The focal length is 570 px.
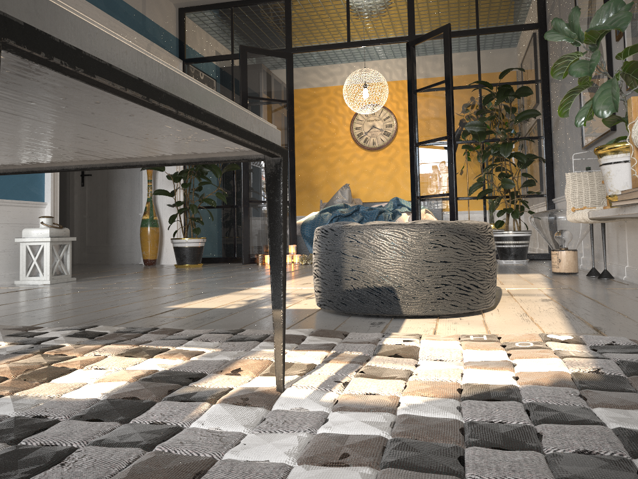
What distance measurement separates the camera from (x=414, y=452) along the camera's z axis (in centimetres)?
76

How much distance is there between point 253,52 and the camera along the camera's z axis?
5.94 metres

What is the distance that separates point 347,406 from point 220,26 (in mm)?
6198

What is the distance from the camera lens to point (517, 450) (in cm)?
78

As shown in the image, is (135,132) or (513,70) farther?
(513,70)

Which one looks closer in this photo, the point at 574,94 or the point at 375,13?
the point at 574,94

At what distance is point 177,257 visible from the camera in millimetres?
5733

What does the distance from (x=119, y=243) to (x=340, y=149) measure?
3.62 meters

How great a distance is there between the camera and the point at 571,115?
463cm

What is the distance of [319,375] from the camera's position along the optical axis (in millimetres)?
1155

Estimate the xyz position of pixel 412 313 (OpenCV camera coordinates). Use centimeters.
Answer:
(32, 25, 198)

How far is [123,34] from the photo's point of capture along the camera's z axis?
536cm

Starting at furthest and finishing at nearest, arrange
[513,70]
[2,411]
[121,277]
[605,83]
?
[513,70] → [121,277] → [605,83] → [2,411]

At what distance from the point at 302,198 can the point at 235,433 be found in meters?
8.14

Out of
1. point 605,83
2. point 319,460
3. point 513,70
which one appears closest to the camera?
point 319,460

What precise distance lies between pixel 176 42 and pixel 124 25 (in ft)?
3.87

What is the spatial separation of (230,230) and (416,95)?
2.51 m

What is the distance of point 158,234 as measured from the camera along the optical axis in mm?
6215

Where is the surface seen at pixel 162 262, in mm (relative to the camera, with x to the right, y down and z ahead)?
(-1763, 261, 6434)

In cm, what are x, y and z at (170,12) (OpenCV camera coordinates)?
(-170, -259, 632)

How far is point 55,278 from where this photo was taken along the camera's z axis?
4.02 meters

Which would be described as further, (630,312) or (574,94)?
(574,94)

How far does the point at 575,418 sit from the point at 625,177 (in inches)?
72.8
